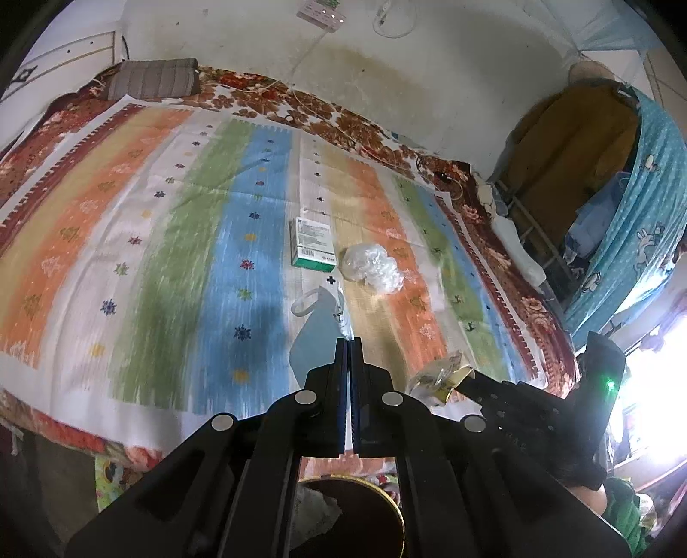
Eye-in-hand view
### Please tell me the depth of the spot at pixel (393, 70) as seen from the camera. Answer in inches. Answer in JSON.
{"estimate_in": 33.5}

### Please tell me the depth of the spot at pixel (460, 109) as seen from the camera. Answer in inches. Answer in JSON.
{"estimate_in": 39.1}

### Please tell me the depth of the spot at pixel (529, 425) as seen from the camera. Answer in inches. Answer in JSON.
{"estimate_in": 5.6}

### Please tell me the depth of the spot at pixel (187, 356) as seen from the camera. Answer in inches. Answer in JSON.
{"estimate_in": 10.0}

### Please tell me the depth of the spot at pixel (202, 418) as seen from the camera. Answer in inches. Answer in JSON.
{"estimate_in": 8.8}

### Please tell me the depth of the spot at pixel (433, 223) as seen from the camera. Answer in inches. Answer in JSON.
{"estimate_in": 32.5}

